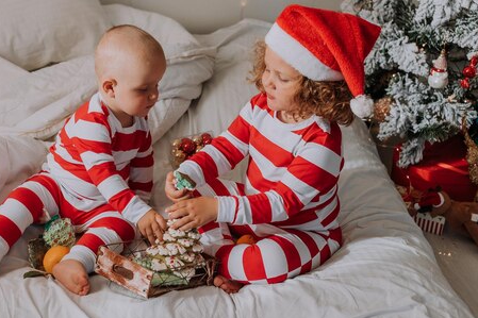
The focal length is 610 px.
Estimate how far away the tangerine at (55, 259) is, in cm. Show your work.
Edge pixels: (67, 246), (45, 272)
True size ≈ 7.5 cm
Apparent size = √((67 − 45)² + (272 − 246)²) = 34 px
Depth = focal length × true size / apparent size = 610 × 7.5 / 34 = 134.6 cm
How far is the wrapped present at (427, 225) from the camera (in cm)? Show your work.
Edge pixels: (413, 218), (444, 225)
True size ≈ 9.9 cm
Apparent size = √((444 − 413)² + (225 − 218)²) = 32 px
Depth = focal length × true size / apparent size = 610 × 9.9 / 32 = 188.7 cm
